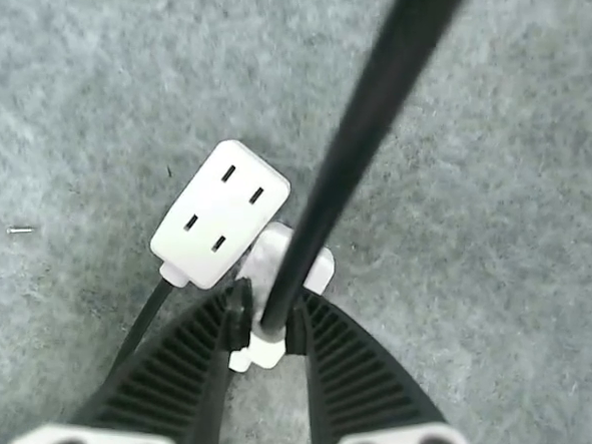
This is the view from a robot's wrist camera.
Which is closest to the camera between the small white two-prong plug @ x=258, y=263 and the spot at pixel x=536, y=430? The small white two-prong plug @ x=258, y=263, it seems.
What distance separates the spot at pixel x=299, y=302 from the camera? That's 128 mm.
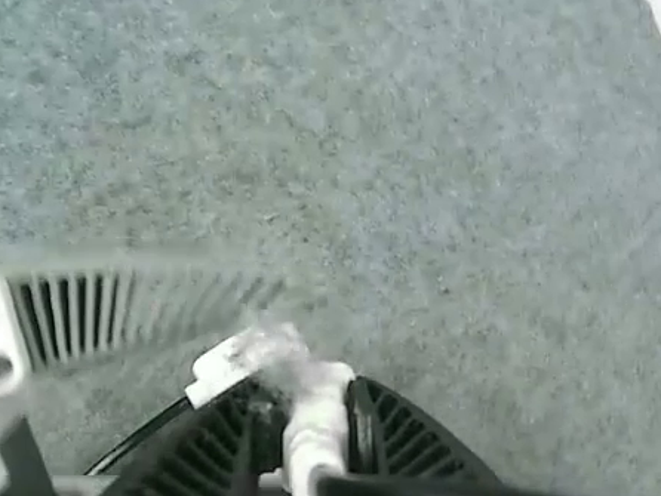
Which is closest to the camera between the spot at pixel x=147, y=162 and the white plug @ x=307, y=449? The white plug @ x=307, y=449, it seems.
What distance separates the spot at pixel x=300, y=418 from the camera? That's 120 mm.
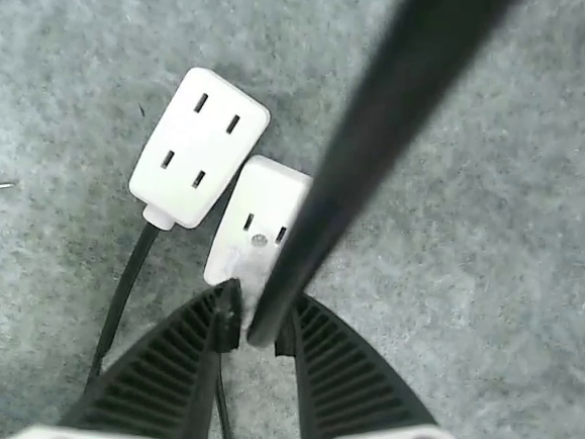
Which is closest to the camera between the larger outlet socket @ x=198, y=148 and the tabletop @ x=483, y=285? The larger outlet socket, it seems.
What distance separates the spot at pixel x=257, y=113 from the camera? That's 149 mm.
